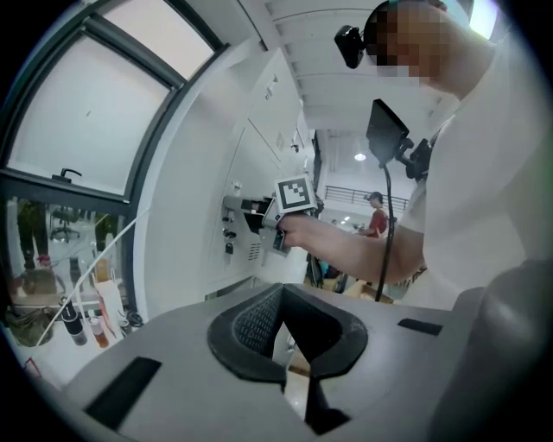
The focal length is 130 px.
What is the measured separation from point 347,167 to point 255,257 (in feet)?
23.507

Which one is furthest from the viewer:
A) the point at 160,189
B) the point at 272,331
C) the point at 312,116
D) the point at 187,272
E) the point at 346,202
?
the point at 346,202

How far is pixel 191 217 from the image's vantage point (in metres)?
0.230

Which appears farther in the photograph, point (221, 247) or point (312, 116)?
point (312, 116)

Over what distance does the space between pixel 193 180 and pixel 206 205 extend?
0.060 metres

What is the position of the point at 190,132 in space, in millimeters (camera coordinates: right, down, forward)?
(-162, -160, 184)

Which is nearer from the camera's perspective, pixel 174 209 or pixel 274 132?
pixel 174 209

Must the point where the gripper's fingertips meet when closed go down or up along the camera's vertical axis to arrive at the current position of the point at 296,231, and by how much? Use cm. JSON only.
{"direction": "up", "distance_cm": 3.0}

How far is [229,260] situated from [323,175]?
673.7 cm

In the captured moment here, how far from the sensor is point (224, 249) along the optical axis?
0.326 m

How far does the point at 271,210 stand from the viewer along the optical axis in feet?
0.792

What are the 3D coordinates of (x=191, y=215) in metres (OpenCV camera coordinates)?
(-0.175, -0.009, 0.230)

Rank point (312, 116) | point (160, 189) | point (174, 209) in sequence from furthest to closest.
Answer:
point (312, 116) > point (174, 209) > point (160, 189)

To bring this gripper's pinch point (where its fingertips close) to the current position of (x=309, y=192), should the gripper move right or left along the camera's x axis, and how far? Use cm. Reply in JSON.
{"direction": "right", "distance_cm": 4.7}

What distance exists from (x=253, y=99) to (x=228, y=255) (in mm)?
458

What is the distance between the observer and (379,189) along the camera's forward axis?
5500 millimetres

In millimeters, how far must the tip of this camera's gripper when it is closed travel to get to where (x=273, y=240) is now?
155

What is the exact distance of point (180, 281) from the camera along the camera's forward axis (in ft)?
0.717

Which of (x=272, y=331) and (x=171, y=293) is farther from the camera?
(x=171, y=293)

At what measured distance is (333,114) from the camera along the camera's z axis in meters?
1.420

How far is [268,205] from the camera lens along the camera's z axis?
0.254 metres

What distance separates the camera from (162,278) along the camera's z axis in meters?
0.183

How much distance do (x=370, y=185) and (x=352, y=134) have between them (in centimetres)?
280.4

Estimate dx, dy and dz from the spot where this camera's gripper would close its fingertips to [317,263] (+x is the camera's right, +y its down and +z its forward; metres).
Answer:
(0.431, 0.458, 1.342)

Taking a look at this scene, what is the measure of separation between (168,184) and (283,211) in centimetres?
20.6

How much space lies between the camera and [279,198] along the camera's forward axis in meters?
0.237

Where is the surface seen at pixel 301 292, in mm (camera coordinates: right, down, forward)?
(16, 54, 89)
